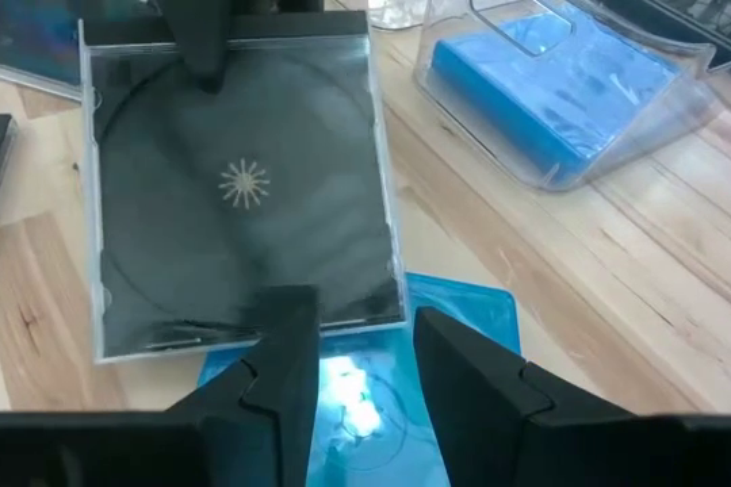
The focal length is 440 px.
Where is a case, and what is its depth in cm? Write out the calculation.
Location: (238, 196)
Edge pixels: (87, 192), (388, 174)
Span in the image = √((388 - 87)² + (192 - 174)²) = 302 px
True span ≈ 12.1 cm
Distance from the camera = focal length · true span / span in the image = 440 · 12.1 / 302 = 17.6 cm
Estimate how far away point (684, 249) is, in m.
0.26
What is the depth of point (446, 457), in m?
0.09
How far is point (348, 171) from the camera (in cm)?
19.1
